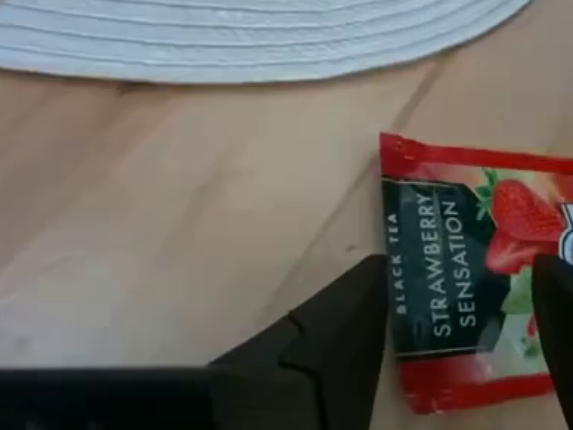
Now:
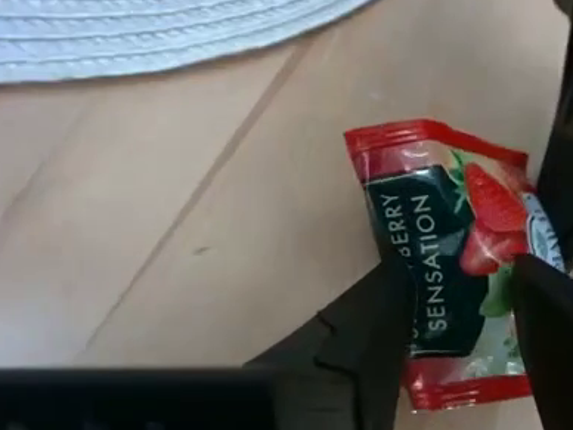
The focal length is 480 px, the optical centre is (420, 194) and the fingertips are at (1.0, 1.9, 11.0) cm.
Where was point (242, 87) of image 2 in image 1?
[389, 99]
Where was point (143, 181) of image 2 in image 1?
[305, 179]
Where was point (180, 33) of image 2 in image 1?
[338, 45]
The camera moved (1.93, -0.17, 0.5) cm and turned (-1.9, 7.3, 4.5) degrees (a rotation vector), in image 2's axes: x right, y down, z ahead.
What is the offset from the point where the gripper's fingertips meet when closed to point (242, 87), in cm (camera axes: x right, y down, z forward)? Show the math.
In image 1: (389, 99)
Lens distortion: small
Corrected for the turn = (389, 99) rotated by (1.9, -7.3, -4.5) degrees = (318, 86)
Shift in x = 318 - 242 = 76 px
Pixels from centre = 318 - 420 = -102 px
Depth = (focal length * move right - pixels from centre * move ahead) / shift = (480 * 1.93 - (-102) * 0.5) / 76 = (926.4 - (-51)) / 76 = 977.4 / 76 = 12.9 cm
Right of the camera = (x - centre x) * depth / focal length = (242 - 420) * 12.9 / 480 = -4.8 cm
Down from the camera = (y - centre y) * depth / focal length = (87 - 194) * 12.9 / 480 = -2.9 cm
From the fingertips = (right, down, depth) - fingertips = (-4.8, -2.9, 12.9) - (1.0, 1.9, 11.0) = (-5.8, -4.8, 1.9) cm
Would closing now pinch that exact spot? no
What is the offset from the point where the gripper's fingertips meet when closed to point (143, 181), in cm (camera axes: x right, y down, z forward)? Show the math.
In image 1: (305, 179)
Lens distortion: small
Corrected for the turn = (305, 179) rotated by (1.9, -7.3, -4.5) degrees = (236, 174)
Shift in x = 236 - 143 = 93 px
Pixels from centre = 236 - 420 = -184 px
Depth = (focal length * move right - pixels from centre * move ahead) / shift = (480 * 1.93 - (-184) * 0.5) / 93 = (926.4 - (-92)) / 93 = 1018.4 / 93 = 11.0 cm
Right of the camera = (x - centre x) * depth / focal length = (143 - 420) * 11.0 / 480 = -6.3 cm
Down from the camera = (y - centre y) * depth / focal length = (181 - 194) * 11.0 / 480 = -0.3 cm
From the fingertips = (right, down, depth) - fingertips = (-6.3, -0.3, 11.0) - (1.0, 1.9, 11.0) = (-7.3, -2.2, 0.0) cm
Would closing now pinch that exact spot? no
